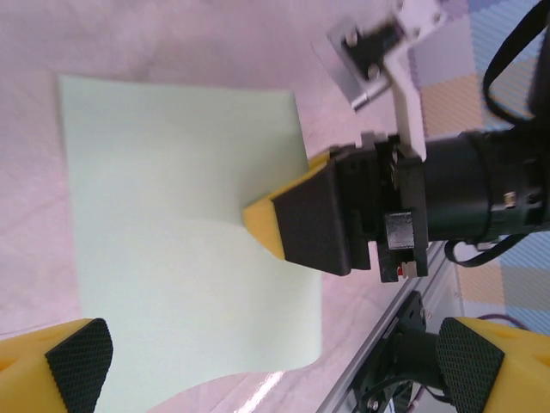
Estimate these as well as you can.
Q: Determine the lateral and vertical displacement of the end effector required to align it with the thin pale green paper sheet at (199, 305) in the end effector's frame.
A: left: 4.8 cm and down: 8.6 cm
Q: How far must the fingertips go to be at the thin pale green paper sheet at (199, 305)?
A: 14.4 cm
